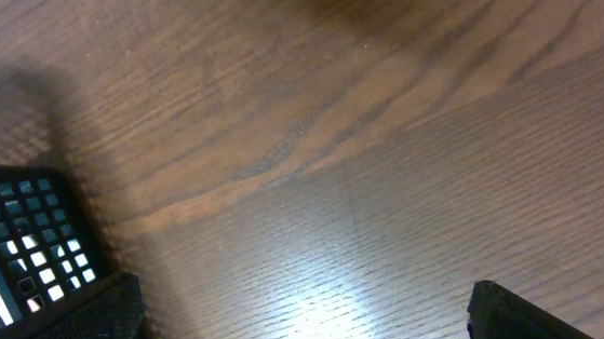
Taking depth into account, the spot at pixel [185, 209] and the spot at pixel [563, 91] are two hundred sixty-one millimetres apart.
Taking depth into account, the spot at pixel [17, 193] and the spot at pixel [501, 202] are three hundred twelve millimetres apart.
Taking depth into account, the spot at pixel [380, 165] and the spot at pixel [338, 131] are thirty-six millimetres apart.
The estimated depth of the spot at pixel [185, 209] from the camera is two hundred sixty millimetres.
The spot at pixel [501, 202] has a depth from the camera of two hundred twenty-two millimetres.
Of the spot at pixel [17, 193] and the spot at pixel [196, 300], the more remote from the camera is the spot at pixel [196, 300].
Looking through the camera, the spot at pixel [380, 165] is about two hundred thirty-three millimetres away.
The distance between the lens and the spot at pixel [563, 91] is two hundred ten millimetres.
